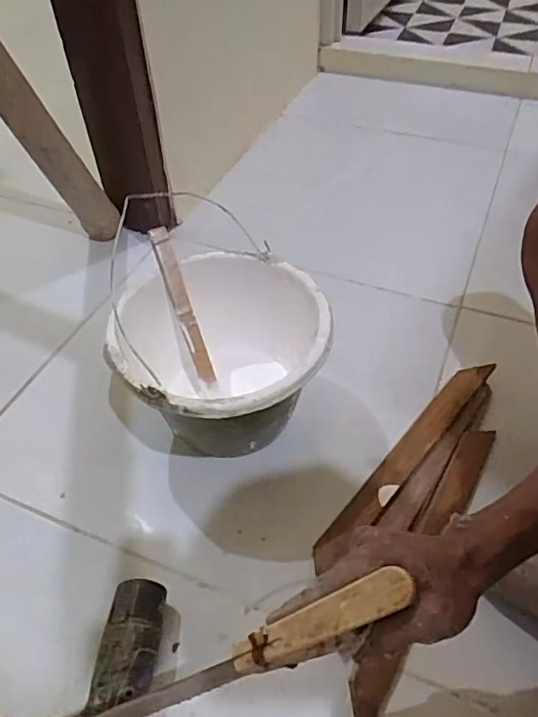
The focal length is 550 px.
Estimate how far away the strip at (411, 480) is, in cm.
63.7
